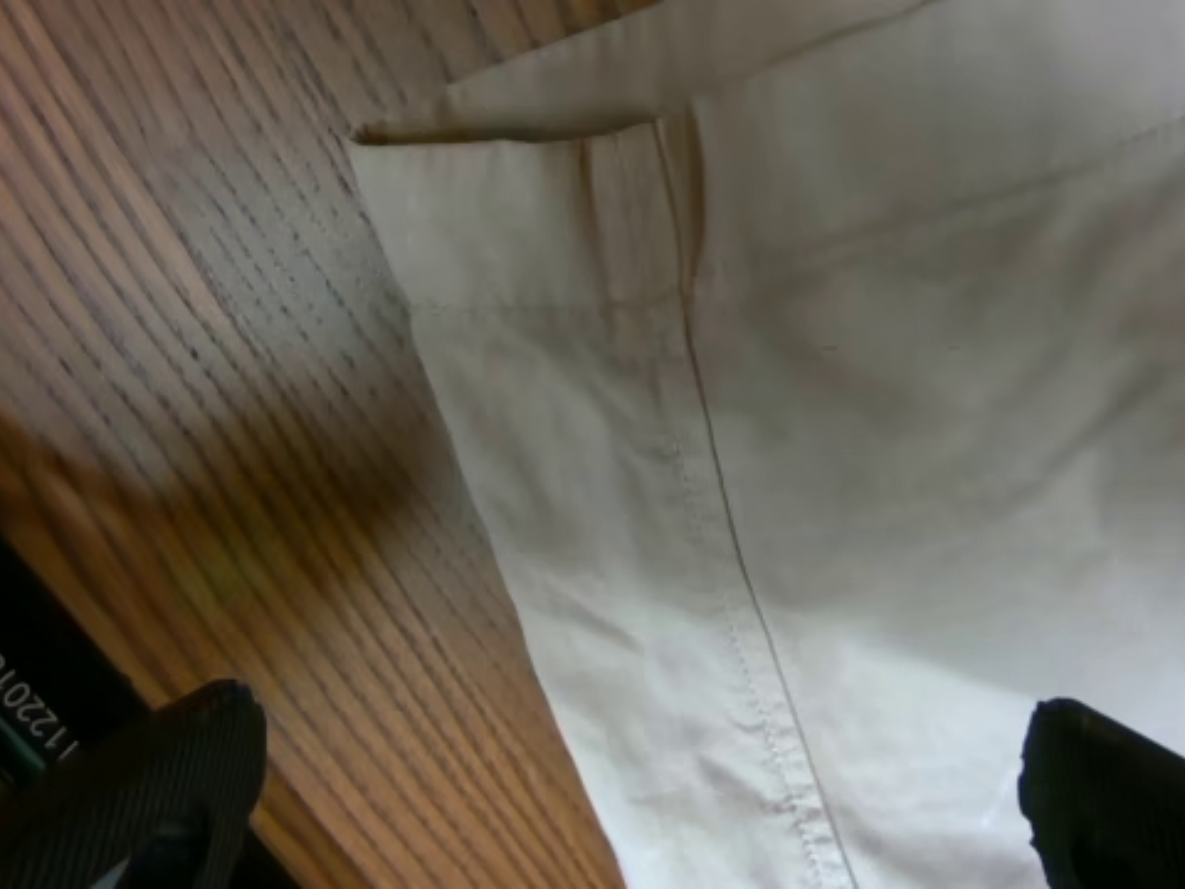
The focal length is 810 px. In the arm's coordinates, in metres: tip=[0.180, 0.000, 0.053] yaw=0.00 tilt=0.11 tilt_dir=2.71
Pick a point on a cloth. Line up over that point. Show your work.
Cloth: at (922, 295)
Going straight down, the gripper lands at: (675, 489)
Offset right in the picture ≈ 0.040 m
Offset up in the picture ≈ 0.039 m
Picture right, in the arm's axes = (cos(yaw), sin(yaw)) = (cos(0.00), sin(0.00)) = (1.000, 0.000)
Picture up, in the arm's axes = (-sin(yaw), cos(yaw)) = (0.000, 1.000)
Move = offset right × picture right + offset up × picture up = 0.040 × (1.000, 0.000) + 0.039 × (0.000, 1.000) = (0.040, 0.039) m
Target = tip + move = (0.180, 0.000) + (0.040, 0.039) = (0.220, 0.039) m
Length of the move = √(0.040² + 0.039²) = 0.056 m
Lined up before the move (within 0.02 m)? 0.056 ≥ 0.02, so no
